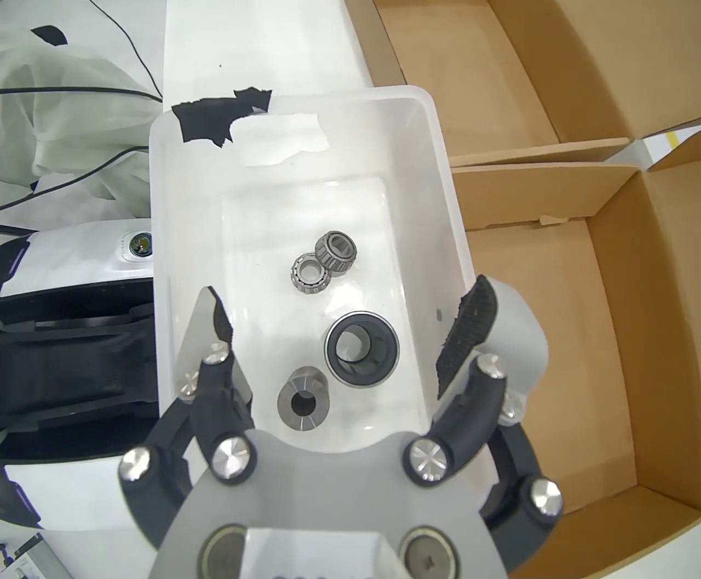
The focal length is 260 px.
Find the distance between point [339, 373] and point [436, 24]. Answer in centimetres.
The actual distance between point [339, 373] and point [436, 24] is close to 41.8 centimetres.
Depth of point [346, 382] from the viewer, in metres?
The z-distance from the camera to point [346, 382] is 0.170 metres.
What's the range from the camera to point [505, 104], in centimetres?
The range from the camera to point [505, 104] is 28.7 centimetres.
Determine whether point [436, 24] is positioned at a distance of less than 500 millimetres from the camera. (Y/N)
Y.
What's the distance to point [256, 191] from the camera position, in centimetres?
Point [256, 191] has a depth from the camera of 26.1 centimetres.
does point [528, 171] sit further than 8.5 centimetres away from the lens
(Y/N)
Y.
